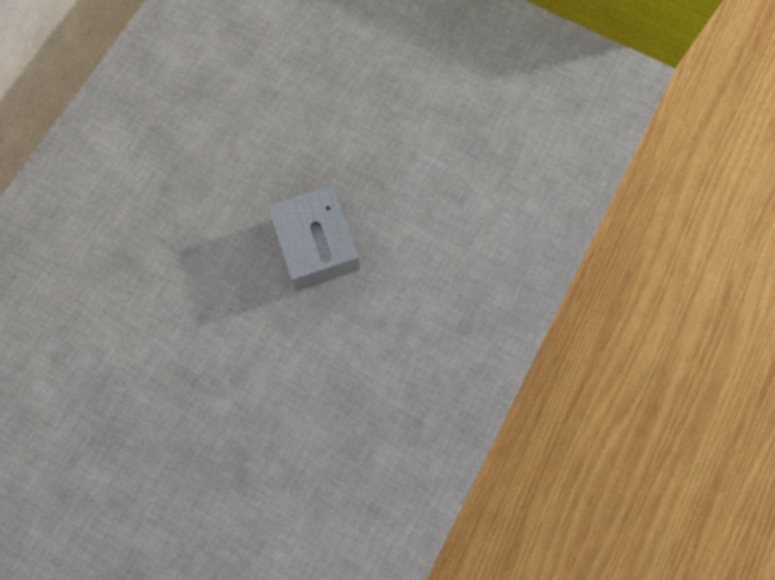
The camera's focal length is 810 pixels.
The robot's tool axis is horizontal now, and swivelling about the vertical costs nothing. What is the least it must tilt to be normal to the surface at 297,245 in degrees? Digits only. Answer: 90
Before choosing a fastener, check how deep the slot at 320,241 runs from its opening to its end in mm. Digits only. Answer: 15
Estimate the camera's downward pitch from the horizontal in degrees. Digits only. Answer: 76
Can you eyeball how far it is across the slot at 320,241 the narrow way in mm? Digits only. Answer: 13
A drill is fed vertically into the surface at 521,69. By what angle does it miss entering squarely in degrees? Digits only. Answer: 0
